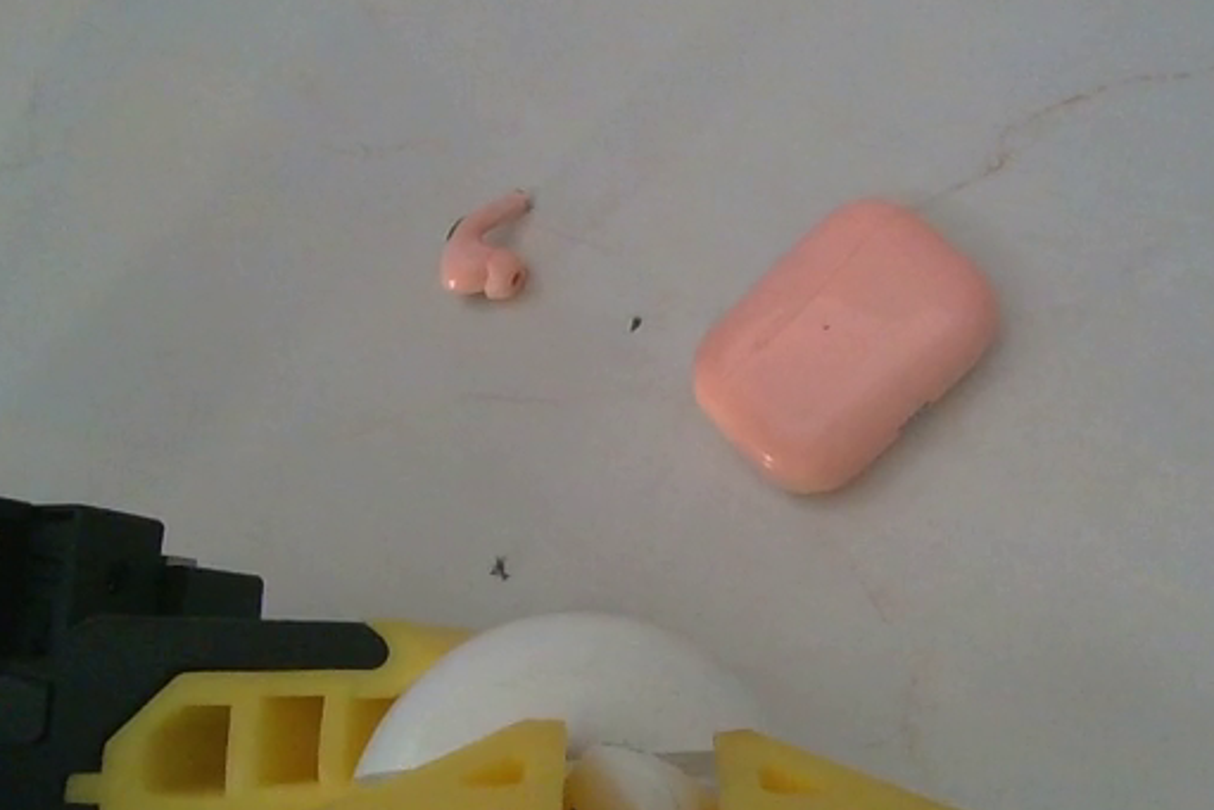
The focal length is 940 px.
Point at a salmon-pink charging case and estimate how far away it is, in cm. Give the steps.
Position in the image: (868, 321)
Edges: (739, 449), (947, 241)
Apparent size = sqrt((947 - 739)^2 + (449 - 241)^2) = 294 px
True size ≈ 5.8 cm
Distance = focal length * true size / apparent size = 940 * 5.8 / 294 = 18.5 cm
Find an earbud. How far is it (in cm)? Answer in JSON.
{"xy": [473, 264], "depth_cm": 24.0}
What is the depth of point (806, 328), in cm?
18.8
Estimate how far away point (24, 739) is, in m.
0.111
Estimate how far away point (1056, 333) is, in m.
0.188
